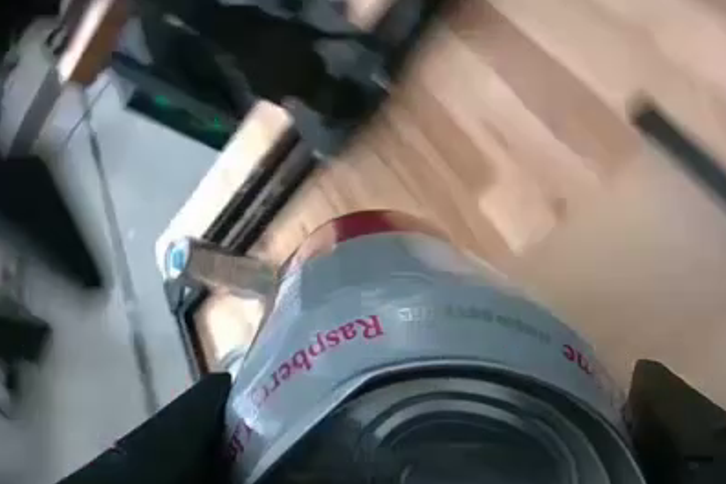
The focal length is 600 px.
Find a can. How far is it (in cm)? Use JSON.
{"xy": [435, 448], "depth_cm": 7.9}
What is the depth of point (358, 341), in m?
0.079
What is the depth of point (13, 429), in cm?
350.8
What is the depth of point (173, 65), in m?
1.881
